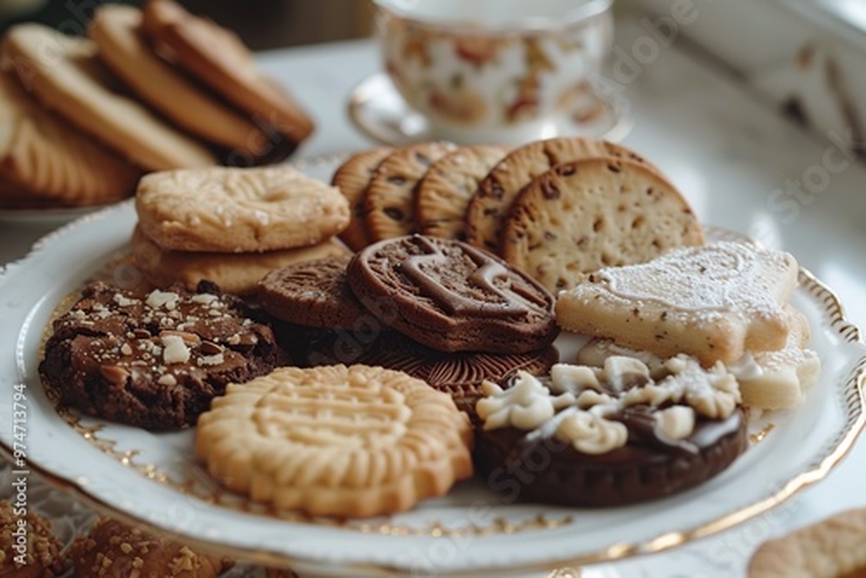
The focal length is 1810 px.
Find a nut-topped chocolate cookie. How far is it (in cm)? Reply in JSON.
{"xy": [608, 431], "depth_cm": 47.2}
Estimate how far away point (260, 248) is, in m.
0.57
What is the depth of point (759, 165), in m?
0.78
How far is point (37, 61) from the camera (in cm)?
74.6
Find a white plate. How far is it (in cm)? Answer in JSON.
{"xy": [411, 125], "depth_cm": 80.4}
